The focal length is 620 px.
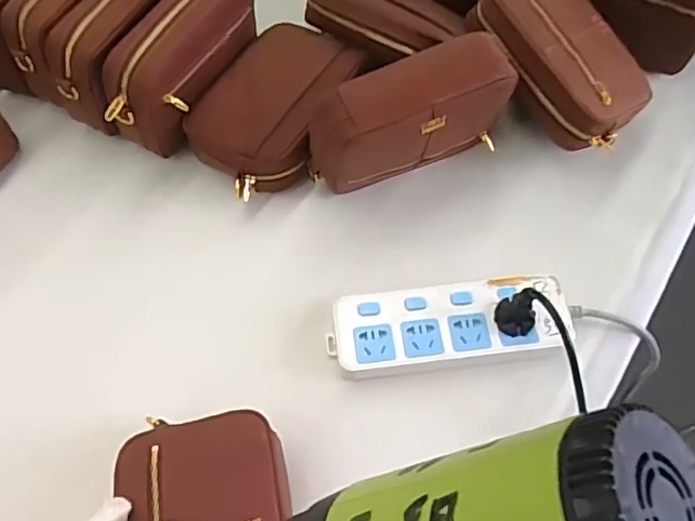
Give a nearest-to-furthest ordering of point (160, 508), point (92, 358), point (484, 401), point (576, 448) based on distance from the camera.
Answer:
point (576, 448) < point (160, 508) < point (484, 401) < point (92, 358)

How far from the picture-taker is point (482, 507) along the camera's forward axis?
22.2cm

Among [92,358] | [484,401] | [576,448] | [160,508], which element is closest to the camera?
[576,448]

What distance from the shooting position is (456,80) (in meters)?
0.548

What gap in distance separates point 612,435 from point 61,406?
49.6 cm

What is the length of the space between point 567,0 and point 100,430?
600 millimetres

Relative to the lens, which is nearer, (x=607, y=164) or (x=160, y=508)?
(x=160, y=508)

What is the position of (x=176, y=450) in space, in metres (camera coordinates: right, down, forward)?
(-0.125, 0.139, 0.458)

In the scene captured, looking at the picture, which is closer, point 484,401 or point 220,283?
point 484,401

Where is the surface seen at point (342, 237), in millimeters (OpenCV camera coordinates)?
(-5, -23, 619)

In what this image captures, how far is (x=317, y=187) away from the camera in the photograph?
0.638 m

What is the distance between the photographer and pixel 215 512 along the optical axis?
1.424 feet

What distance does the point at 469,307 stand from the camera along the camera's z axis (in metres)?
0.545

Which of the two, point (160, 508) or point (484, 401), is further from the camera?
point (484, 401)

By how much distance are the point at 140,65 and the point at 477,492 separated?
48.8 centimetres

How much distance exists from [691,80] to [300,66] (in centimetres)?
42.2

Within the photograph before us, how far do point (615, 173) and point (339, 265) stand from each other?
0.293m

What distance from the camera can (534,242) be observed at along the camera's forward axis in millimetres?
593

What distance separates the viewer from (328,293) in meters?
0.591

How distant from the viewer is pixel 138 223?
0.627 metres

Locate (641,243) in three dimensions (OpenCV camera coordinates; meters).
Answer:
(0.273, -0.016, 0.581)

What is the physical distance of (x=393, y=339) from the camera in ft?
1.748

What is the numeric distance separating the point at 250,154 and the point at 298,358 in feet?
0.646
